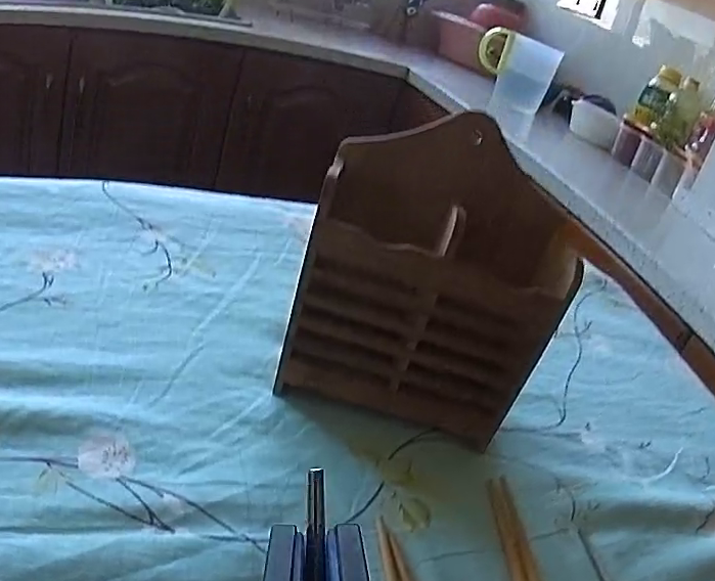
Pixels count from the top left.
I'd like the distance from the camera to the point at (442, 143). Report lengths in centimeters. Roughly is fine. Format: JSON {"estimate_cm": 37}
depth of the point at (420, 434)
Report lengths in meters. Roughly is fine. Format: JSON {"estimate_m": 0.39}
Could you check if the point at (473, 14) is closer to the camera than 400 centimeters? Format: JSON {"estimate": true}
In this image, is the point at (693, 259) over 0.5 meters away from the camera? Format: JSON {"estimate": true}
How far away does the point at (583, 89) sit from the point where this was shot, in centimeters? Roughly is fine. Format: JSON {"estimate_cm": 159}
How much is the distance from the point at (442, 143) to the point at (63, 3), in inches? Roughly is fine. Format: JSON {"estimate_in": 47}
